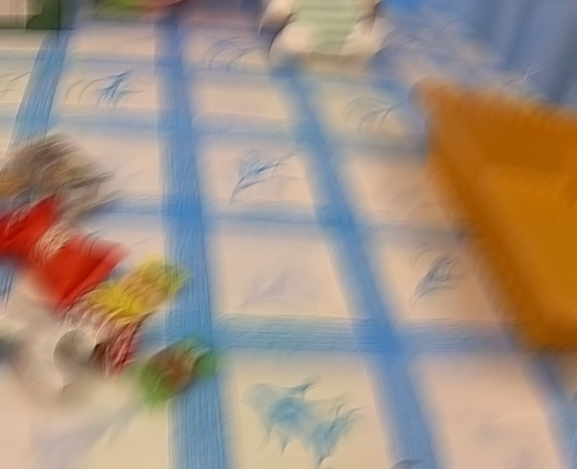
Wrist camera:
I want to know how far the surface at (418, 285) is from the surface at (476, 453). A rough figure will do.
5 inches
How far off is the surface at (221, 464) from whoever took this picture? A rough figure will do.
12 inches
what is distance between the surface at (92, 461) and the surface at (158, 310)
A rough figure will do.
4 inches
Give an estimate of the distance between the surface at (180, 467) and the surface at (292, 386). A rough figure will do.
3 inches
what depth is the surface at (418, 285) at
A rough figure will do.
17 inches
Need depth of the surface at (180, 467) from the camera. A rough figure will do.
11 inches
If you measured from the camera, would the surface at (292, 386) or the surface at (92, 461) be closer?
the surface at (92, 461)
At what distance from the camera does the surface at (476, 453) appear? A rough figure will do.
13 inches
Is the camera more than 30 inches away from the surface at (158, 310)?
nope
